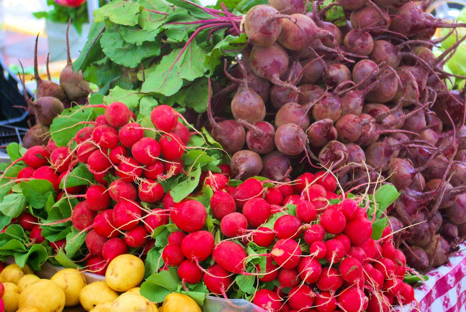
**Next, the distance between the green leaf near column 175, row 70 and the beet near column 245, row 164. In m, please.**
Somewhere around 0.213 metres.

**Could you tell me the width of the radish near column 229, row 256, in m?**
Maybe 0.031 metres.

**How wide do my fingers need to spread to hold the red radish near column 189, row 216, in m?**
Looks like 0.037 metres.

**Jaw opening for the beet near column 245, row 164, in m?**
0.046 metres wide.

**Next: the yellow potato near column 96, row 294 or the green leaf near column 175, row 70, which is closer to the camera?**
Closer: the yellow potato

